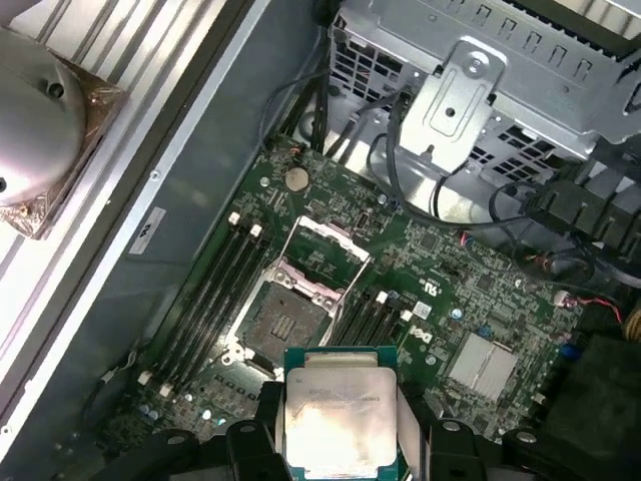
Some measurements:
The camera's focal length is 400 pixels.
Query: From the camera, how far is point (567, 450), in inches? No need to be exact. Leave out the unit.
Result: 4
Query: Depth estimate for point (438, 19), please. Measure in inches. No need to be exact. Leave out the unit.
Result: 10
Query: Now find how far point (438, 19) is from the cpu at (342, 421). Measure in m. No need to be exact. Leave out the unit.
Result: 0.25
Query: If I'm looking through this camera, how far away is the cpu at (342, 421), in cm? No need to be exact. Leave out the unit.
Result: 15
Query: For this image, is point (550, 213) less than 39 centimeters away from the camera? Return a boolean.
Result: True
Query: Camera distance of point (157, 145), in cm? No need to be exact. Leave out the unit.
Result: 19
